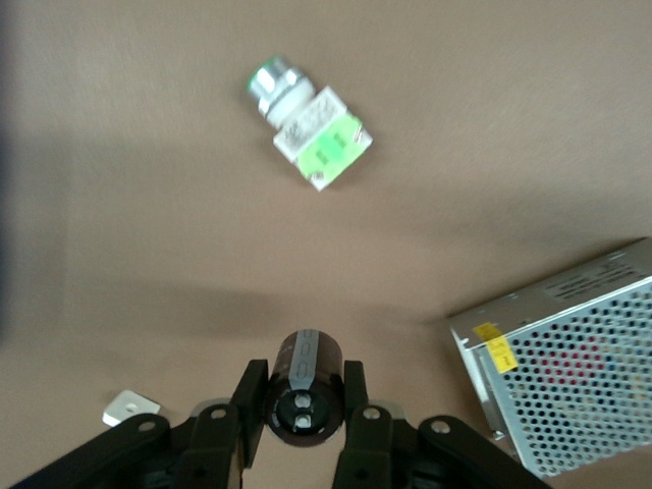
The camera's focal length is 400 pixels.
Work out how far the capacitor at (x=303, y=397) is from the camera's viewpoint. Report lengths in m. Roughly is fine.
0.13 meters.
Which one is more distant from the lens: the spot at (x=61, y=117) or the spot at (x=333, y=421)?
The spot at (x=61, y=117).
For this image, determine the depth of the spot at (x=95, y=240). Report lengths in m. Roughly is fine.
0.23 meters.
